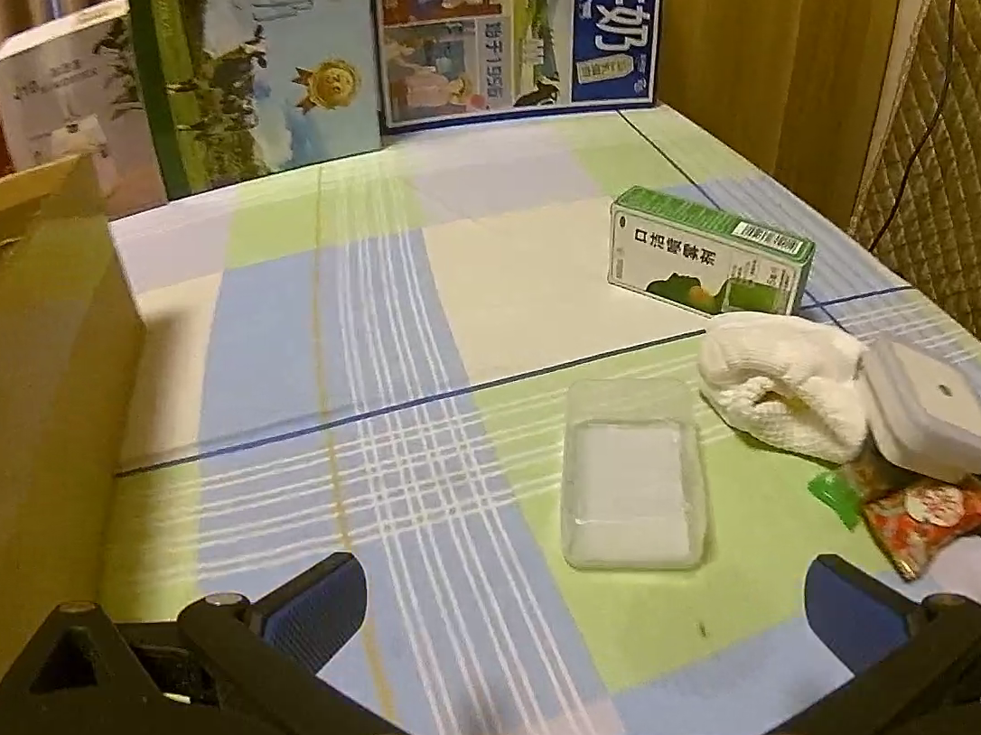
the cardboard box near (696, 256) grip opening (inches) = 2.4
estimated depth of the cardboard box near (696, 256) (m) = 0.372
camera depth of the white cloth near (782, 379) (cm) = 29.4
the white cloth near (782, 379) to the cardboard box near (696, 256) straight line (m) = 0.109
